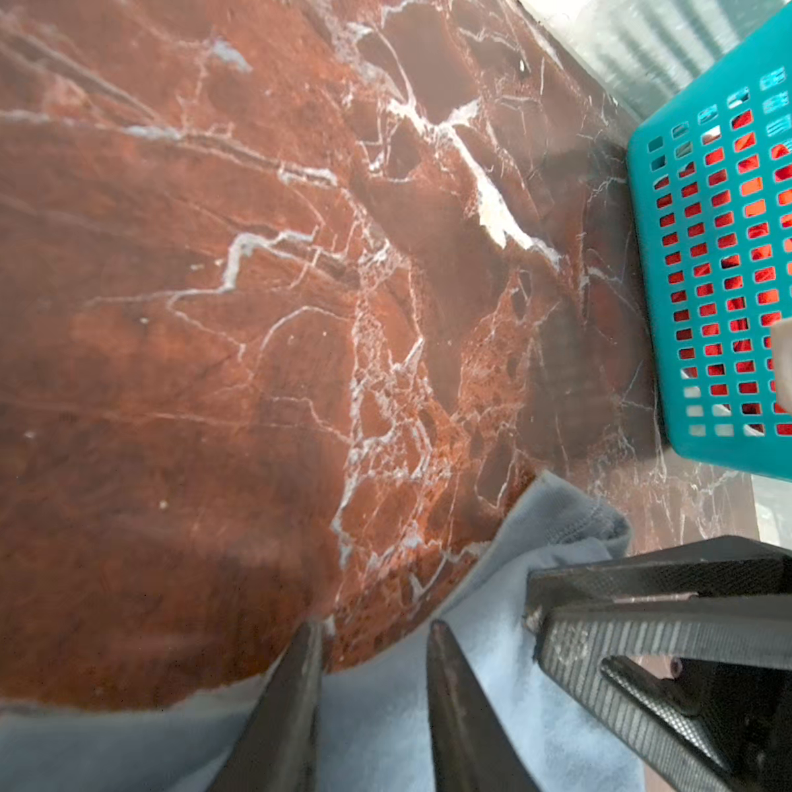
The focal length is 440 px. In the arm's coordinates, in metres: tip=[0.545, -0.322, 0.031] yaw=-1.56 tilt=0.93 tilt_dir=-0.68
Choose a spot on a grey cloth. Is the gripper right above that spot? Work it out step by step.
Grey cloth: pixel (126, 752)
Spot straight below the gripper: (323, 633)
Error right in the image ~ -0.042 m
Error up in the image ~ -0.010 m
Image right, in the arm's axes = (cos(yaw), sin(yaw)) = (cos(-1.56), sin(-1.56)) = (0.011, -1.000)
Image up, in the arm's axes = (-sin(yaw), cos(yaw)) = (1.000, 0.011)
Move = error right * image right + error up * image up = -0.042 * (0.011, -1.000) + (-0.010) * (1.000, 0.011) = (-0.010, 0.042) m
Target = tip + move = (0.545, -0.322) + (-0.010, 0.042) = (0.535, -0.280) m
Length of the move = sqrt((-0.010)**2 + 0.042**2) = 0.043 m
Lined up (within 0.02 m)? 0.043 >= 0.02, so no
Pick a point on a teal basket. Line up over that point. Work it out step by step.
Teal basket: pixel (764, 174)
Spot straight below the gripper: (323, 633)
Error right in the image ~ 0.207 m
Error up in the image ~ 0.173 m
Image right, in the arm's axes = (cos(yaw), sin(yaw)) = (cos(-1.56), sin(-1.56)) = (0.011, -1.000)
Image up, in the arm's axes = (-sin(yaw), cos(yaw)) = (1.000, 0.011)
Move = error right * image right + error up * image up = 0.207 * (0.011, -1.000) + 0.173 * (1.000, 0.011) = (0.175, -0.205) m
Target = tip + move = (0.545, -0.322) + (0.175, -0.205) = (0.720, -0.527) m
Length of the move = sqrt(0.175**2 + (-0.205)**2) = 0.270 m
Lined up before the move (within 0.02 m)? 0.270 >= 0.02, so no
